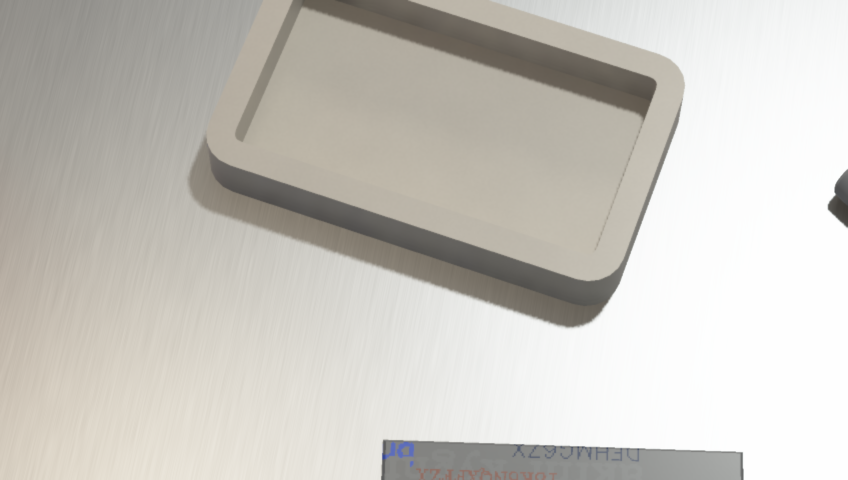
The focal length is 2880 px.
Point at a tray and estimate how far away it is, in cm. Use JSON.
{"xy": [453, 134], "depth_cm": 72.6}
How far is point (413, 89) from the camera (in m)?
0.731
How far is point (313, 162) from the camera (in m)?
0.723
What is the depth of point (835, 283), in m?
0.712
